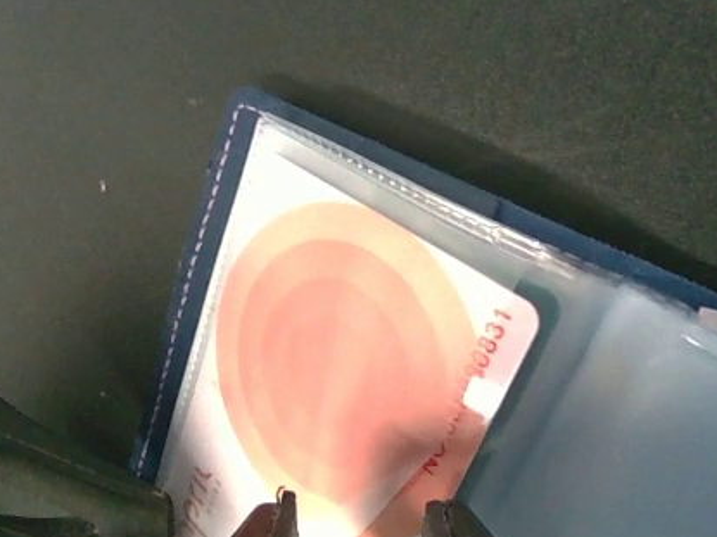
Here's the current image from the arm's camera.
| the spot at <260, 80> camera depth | 12.8 cm |
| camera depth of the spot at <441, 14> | 10.7 cm |
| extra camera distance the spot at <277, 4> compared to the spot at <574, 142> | 3.0 cm |
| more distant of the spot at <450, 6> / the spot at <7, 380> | the spot at <7, 380> |
